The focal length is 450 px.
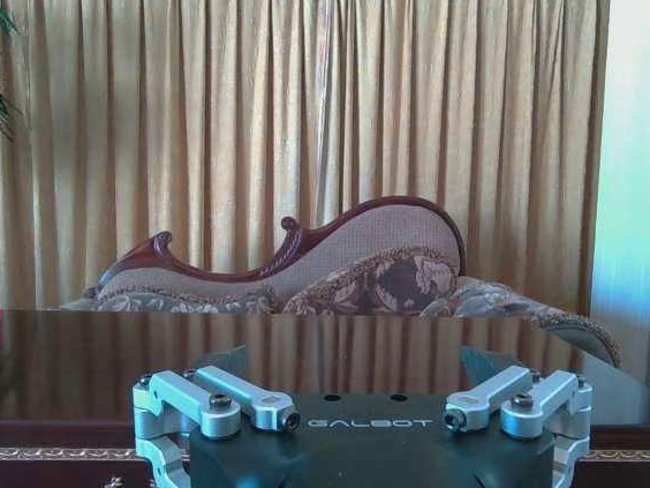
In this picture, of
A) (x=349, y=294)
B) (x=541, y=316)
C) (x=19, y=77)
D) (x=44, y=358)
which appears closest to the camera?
(x=44, y=358)

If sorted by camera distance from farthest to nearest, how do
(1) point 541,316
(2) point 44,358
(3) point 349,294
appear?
(3) point 349,294, (1) point 541,316, (2) point 44,358

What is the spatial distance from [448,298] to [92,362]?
1.378m

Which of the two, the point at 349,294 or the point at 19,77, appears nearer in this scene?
the point at 349,294

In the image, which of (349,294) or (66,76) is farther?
(66,76)

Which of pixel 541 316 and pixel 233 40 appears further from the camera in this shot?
pixel 233 40

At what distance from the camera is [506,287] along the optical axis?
173.7cm

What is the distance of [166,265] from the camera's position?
6.634 feet

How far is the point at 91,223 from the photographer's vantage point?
2552 mm

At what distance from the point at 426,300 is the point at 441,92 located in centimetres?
139.2

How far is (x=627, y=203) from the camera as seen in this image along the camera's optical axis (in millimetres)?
2006

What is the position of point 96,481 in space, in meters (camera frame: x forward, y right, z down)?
(0.444, -0.227, 0.236)

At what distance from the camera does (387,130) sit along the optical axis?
259.2 cm

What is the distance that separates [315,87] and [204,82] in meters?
0.607

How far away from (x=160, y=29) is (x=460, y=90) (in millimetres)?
1696

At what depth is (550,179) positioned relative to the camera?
263.3 centimetres

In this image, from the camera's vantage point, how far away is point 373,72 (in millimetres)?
2546

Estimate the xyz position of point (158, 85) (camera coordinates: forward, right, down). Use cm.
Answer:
(249.3, -91.4, -86.8)

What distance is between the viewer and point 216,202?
100.26 inches

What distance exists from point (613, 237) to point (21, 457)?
235.4 cm

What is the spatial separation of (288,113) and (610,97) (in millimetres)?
1620

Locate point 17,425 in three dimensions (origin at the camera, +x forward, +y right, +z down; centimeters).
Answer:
(43.6, -29.8, 17.6)

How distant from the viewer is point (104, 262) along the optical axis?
2.573 m
